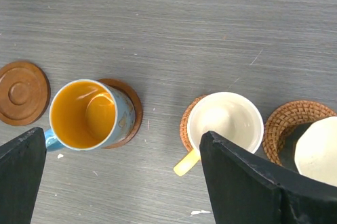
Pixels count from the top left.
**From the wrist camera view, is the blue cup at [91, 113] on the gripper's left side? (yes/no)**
Yes

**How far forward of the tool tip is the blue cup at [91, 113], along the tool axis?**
19.1 cm

